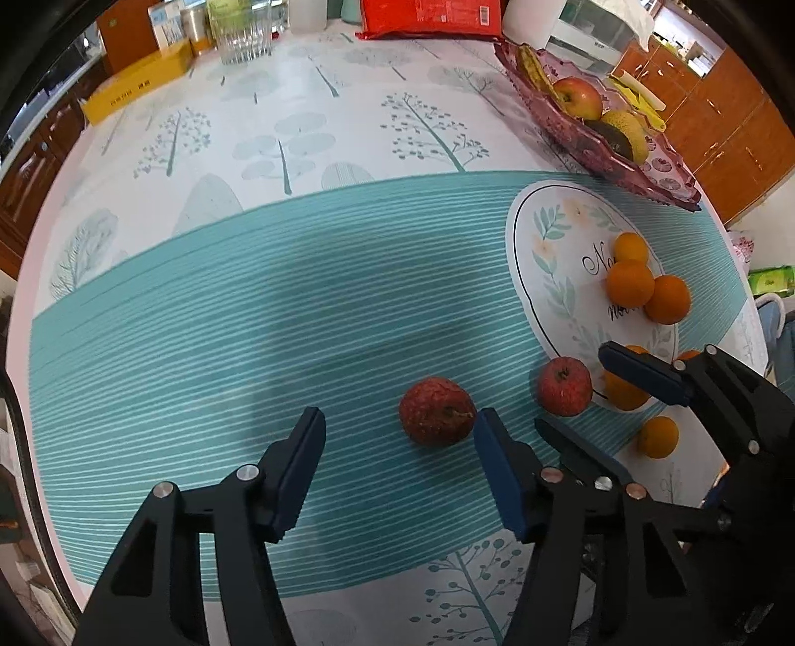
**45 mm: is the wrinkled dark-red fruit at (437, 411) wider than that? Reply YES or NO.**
NO

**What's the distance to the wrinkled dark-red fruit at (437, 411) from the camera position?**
126 mm

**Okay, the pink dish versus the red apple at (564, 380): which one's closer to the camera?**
the red apple

